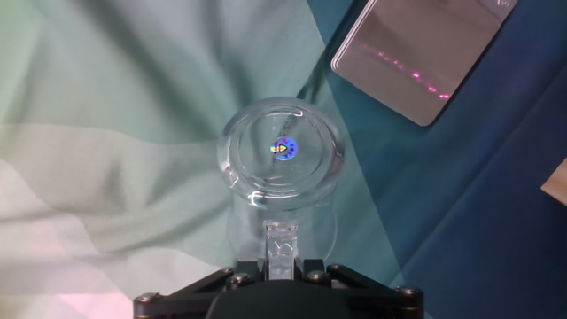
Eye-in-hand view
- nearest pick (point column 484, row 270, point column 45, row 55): point column 45, row 55
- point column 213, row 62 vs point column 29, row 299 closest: point column 213, row 62
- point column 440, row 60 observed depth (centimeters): 32.8
